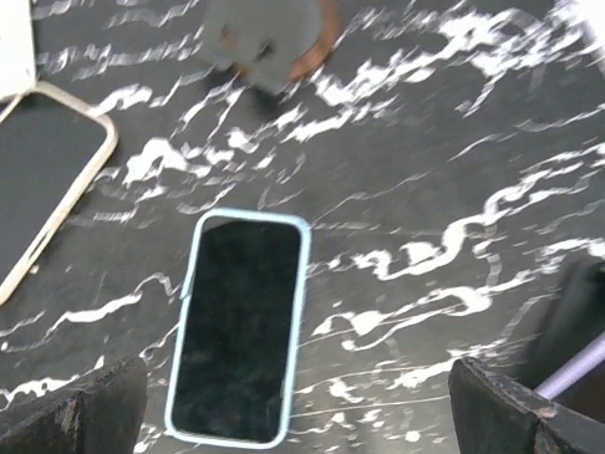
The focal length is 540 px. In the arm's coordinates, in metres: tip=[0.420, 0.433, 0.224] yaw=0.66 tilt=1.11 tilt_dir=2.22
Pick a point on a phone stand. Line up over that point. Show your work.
Phone stand: at (270, 36)
Going straight down, the gripper lands at: (300, 406)
Offset right in the image ~ -0.020 m
Offset up in the image ~ 0.246 m
Image right, in the arm's axes = (cos(yaw), sin(yaw)) = (cos(0.66), sin(0.66)) = (0.790, 0.613)
Image up, in the arm's axes = (-sin(yaw), cos(yaw)) = (-0.613, 0.790)
Move = offset right * image right + offset up * image up = -0.020 * (0.790, 0.613) + 0.246 * (-0.613, 0.790) = (-0.167, 0.182) m
Goal = tip + move = (0.420, 0.433) + (-0.167, 0.182) = (0.253, 0.615) m
Length of the move = sqrt((-0.167)**2 + 0.182**2) = 0.247 m
Already lined up (within 0.02 m)? 0.247 >= 0.02, so no
